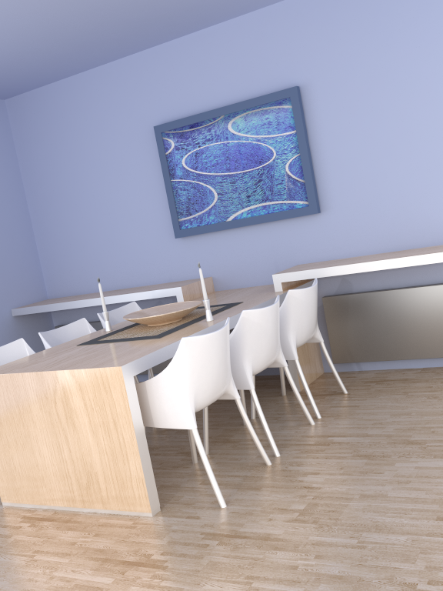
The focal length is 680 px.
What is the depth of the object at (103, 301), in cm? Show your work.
Edge pixels: (99, 277), (108, 331)
True size ≈ 34.3 cm
Apparent size = √((108 − 99)² + (331 − 277)²) = 55 px
Distance = focal length × true size / apparent size = 680 × 34.3 / 55 = 424.1 cm
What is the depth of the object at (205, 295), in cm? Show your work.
Edge pixels: (199, 264), (208, 321)
True size ≈ 33.5 cm
Apparent size = √((208 − 199)² + (321 − 264)²) = 58 px
Distance = focal length × true size / apparent size = 680 × 33.5 / 58 = 392.8 cm
